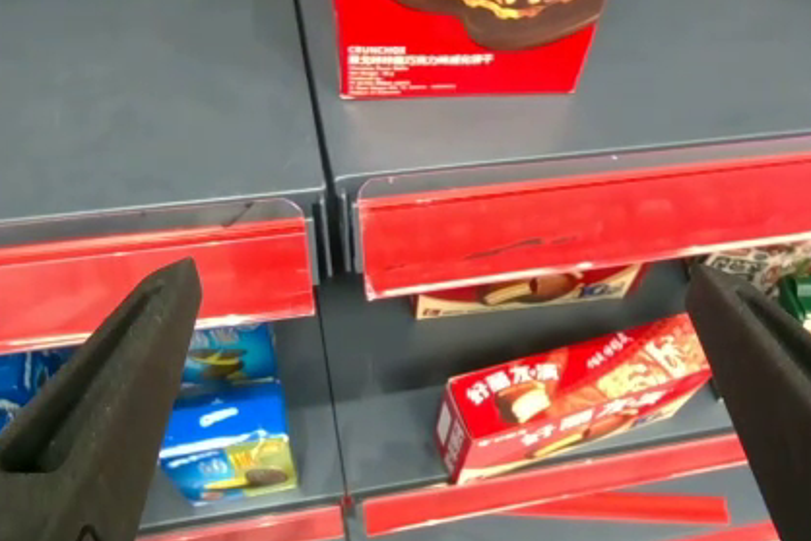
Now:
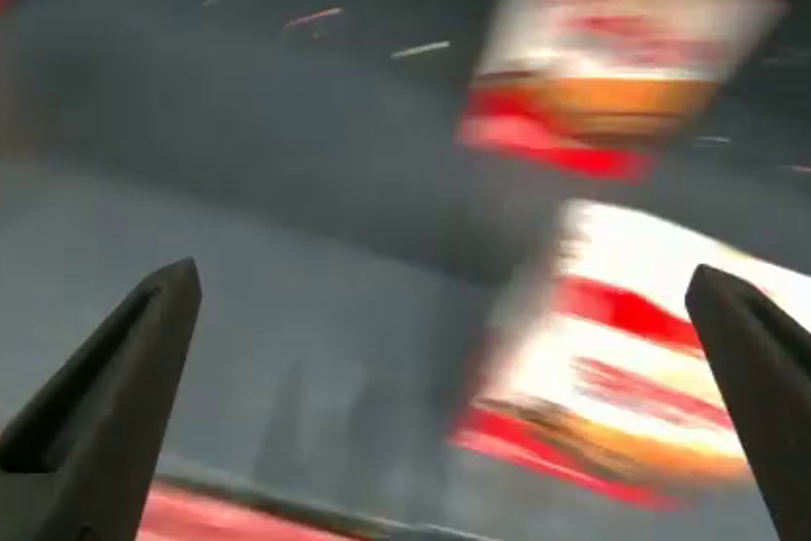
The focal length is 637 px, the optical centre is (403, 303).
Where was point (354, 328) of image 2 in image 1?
[155, 42]
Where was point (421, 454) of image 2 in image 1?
[282, 122]
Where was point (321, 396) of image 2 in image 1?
[138, 109]
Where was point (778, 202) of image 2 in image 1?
out of view
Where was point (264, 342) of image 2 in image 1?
[49, 83]
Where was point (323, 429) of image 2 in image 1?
[152, 136]
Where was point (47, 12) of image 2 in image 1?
out of view
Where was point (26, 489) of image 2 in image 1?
on the gripper
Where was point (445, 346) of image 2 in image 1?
[270, 27]
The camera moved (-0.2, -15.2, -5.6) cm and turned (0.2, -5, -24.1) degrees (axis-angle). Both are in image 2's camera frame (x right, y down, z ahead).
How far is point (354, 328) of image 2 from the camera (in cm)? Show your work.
Same point in image 1: (155, 42)
Lens distortion: small
Corrected for the turn = (155, 42) rotated by (-0.2, 5, 24.1) degrees = (339, -15)
Shift in y = -15 - 328 = -343 px
Pixels from centre = -15 - 303 = -318 px
Depth = (focal length × move down - pixels from centre × move ahead) / shift = (637 × (-15.2) - (-318) × (-5.6)) / (-343) = (-9682.4 - 1780.8) / (-343) = -11463.2 / (-343) = 33.4 cm
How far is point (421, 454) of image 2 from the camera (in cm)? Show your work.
Same point in image 1: (282, 122)
Lens distortion: small
Corrected for the turn = (282, 122) rotated by (-0.2, 5, 24.1) degrees = (420, 104)
Shift in y = 104 - 454 = -350 px
Pixels from centre = 104 - 303 = -199 px
Depth = (focal length × move down - pixels from centre × move ahead) / shift = (637 × (-15.2) - (-199) × (-5.6)) / (-350) = (-9682.4 - 1114.4) / (-350) = -10796.8 / (-350) = 30.8 cm
